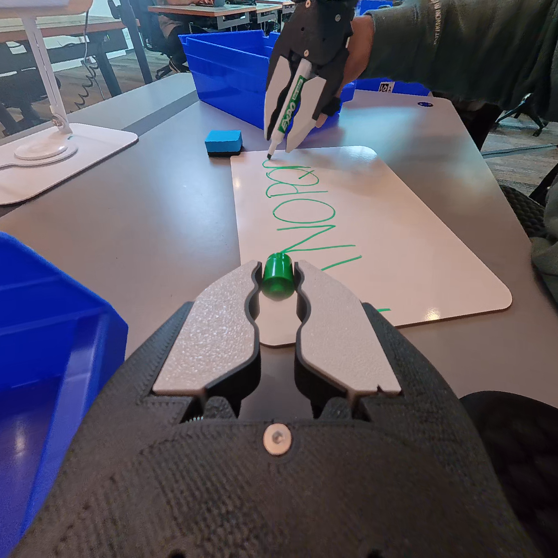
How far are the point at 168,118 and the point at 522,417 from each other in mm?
623

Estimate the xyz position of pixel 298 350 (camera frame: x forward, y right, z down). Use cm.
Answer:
(7.5, 0.6, 2.3)

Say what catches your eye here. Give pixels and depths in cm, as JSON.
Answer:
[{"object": "eraser", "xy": [223, 142], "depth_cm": 34.4}, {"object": "bench", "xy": [136, 227], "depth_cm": 25.1}, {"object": "whiteboard", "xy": [423, 257], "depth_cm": 23.1}, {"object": "blue bin", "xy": [229, 71], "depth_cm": 41.0}, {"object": "dark green sleeve", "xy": [468, 45], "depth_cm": 28.8}, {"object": "green cap", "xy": [277, 280], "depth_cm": 12.0}]

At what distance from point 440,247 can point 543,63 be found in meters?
0.280

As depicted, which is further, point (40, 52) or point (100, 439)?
point (40, 52)

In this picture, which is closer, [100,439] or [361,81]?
[100,439]

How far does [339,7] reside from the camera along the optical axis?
0.250 meters

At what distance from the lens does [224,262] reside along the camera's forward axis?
0.730 feet

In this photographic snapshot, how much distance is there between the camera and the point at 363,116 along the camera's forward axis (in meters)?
0.490

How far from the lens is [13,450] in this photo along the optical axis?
0.130 metres

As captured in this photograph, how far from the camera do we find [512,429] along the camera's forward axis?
0.127 m

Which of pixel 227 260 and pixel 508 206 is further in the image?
pixel 508 206

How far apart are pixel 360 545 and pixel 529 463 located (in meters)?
0.147

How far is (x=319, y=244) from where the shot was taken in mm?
240

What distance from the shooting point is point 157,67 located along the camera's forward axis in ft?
11.450

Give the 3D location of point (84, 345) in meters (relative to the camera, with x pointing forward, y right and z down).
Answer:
(0.117, -0.098, 0.033)

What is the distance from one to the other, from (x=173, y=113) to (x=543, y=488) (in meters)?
0.662

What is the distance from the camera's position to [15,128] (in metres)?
1.066
